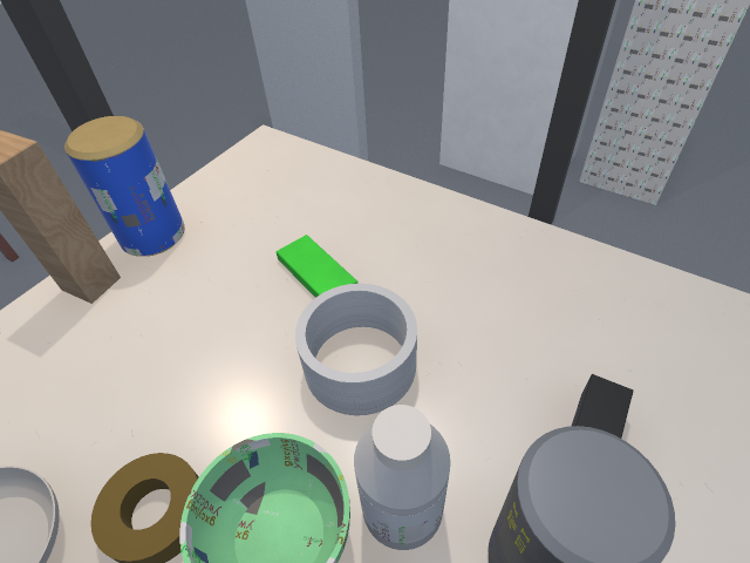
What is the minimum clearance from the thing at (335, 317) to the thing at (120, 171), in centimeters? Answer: 19.5 cm
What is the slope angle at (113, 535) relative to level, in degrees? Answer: 0°
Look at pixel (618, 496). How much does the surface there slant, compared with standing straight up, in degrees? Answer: 90°
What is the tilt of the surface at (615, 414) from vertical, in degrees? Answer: 90°
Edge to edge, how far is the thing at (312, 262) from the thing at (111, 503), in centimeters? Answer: 16.7 cm
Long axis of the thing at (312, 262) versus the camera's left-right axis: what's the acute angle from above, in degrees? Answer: 51°
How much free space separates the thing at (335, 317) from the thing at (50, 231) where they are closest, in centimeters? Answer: 21.1 cm
